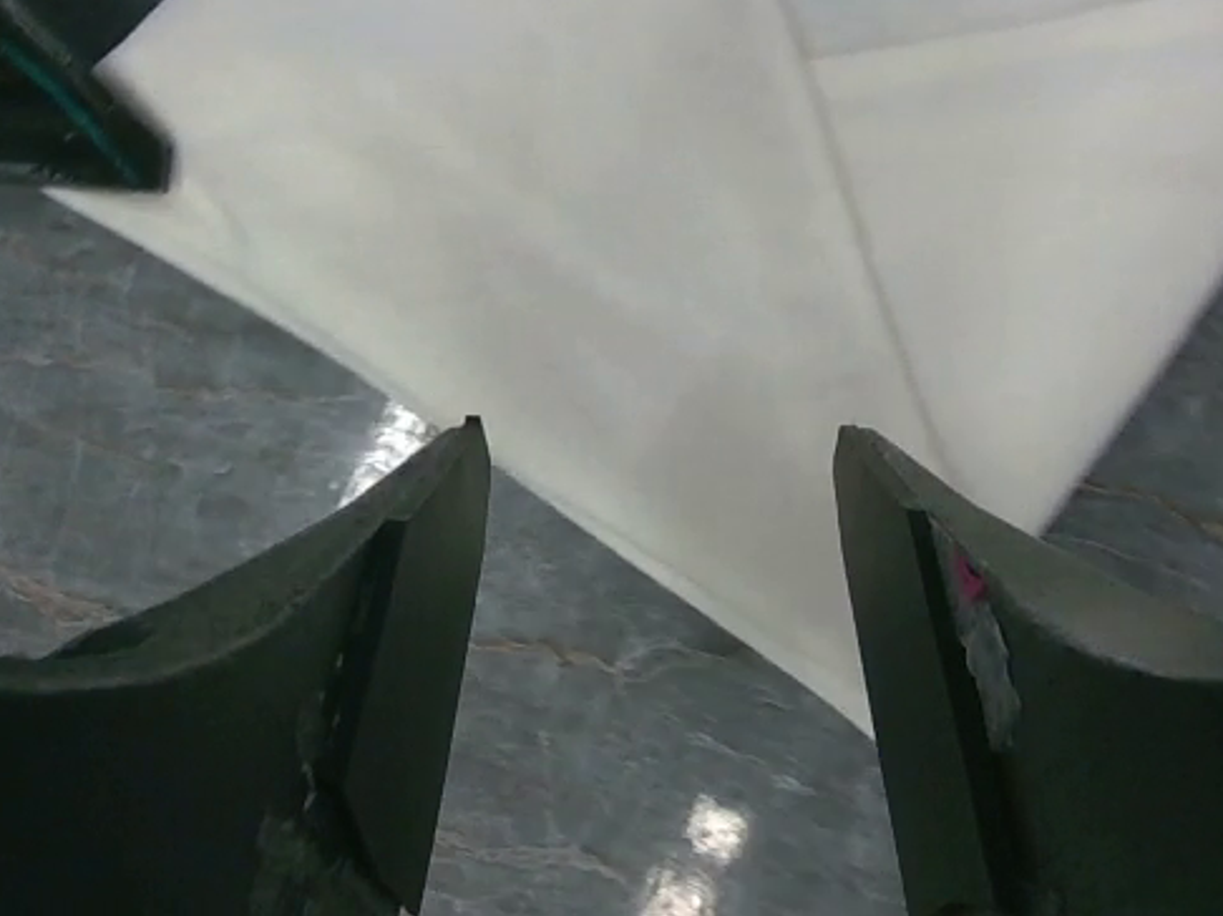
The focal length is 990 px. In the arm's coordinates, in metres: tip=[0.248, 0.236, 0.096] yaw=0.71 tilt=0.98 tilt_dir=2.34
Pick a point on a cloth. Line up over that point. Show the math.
Cloth: at (690, 94)
Going straight down, the gripper lands at: (690, 444)
Offset right in the image ≈ 0.001 m
Offset up in the image ≈ 0.085 m
Image right, in the arm's axes = (cos(yaw), sin(yaw)) = (cos(0.71), sin(0.71)) = (0.758, 0.652)
Image up, in the arm's axes = (-sin(yaw), cos(yaw)) = (-0.652, 0.758)
Move = offset right · image right + offset up · image up = 0.001 · (0.758, 0.652) + 0.085 · (-0.652, 0.758) = (-0.055, 0.065) m
Target = tip + move = (0.248, 0.236) + (-0.055, 0.065) = (0.193, 0.301) m
Distance to move = √((-0.055)² + 0.065²) = 0.085 m
Already lined up (within 0.02 m)? 0.085 ≥ 0.02, so no
